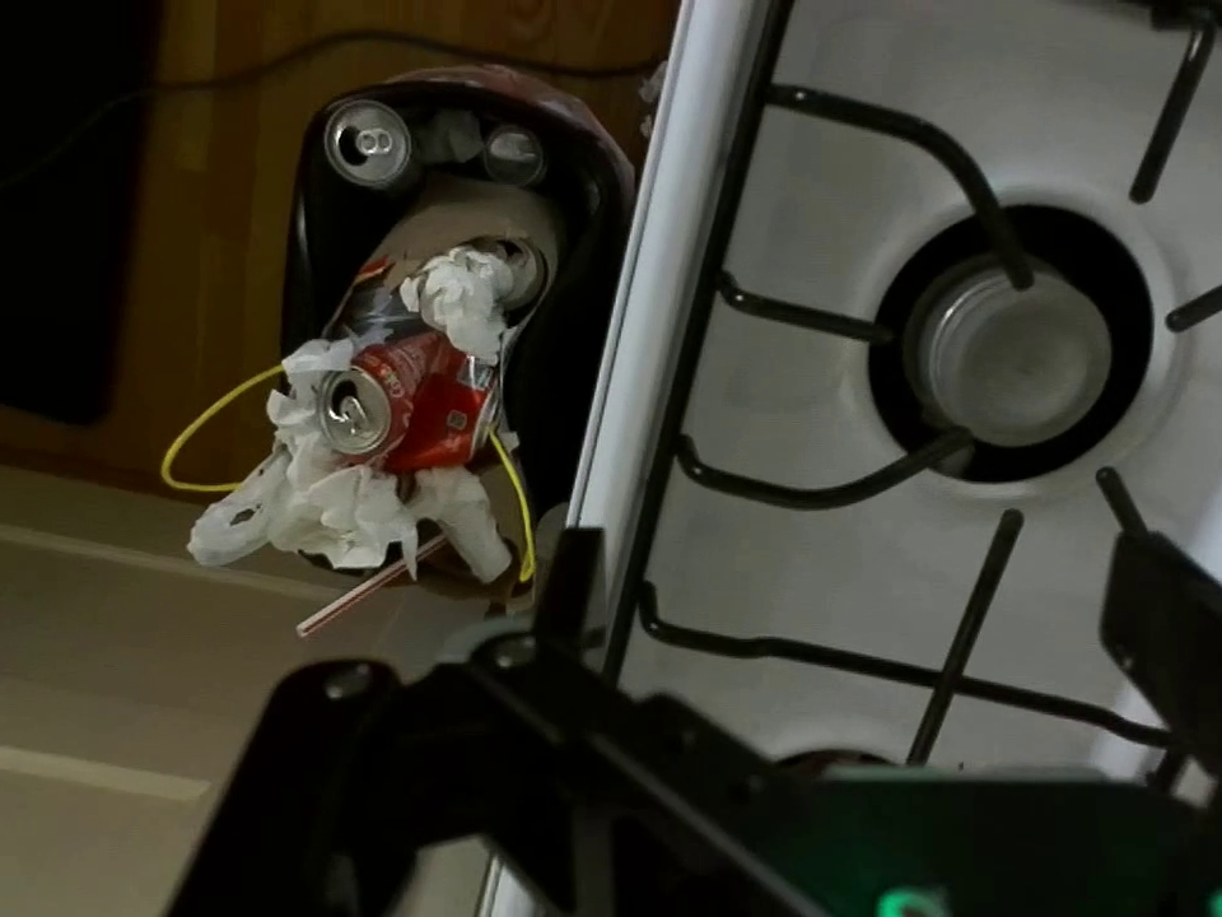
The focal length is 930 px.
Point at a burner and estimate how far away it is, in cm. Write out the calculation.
Pixel: (1016, 364)
Edge pixels: (871, 376), (1150, 313)
Apparent span = √((1150 − 871)² + (376 − 313)²) = 286 px
Actual span ≈ 9.8 cm
Distance from the camera = focal length × actual span / apparent span = 930 × 9.8 / 286 = 31.9 cm
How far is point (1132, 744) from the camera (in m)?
0.382
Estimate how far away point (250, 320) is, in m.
1.224
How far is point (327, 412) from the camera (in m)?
0.554
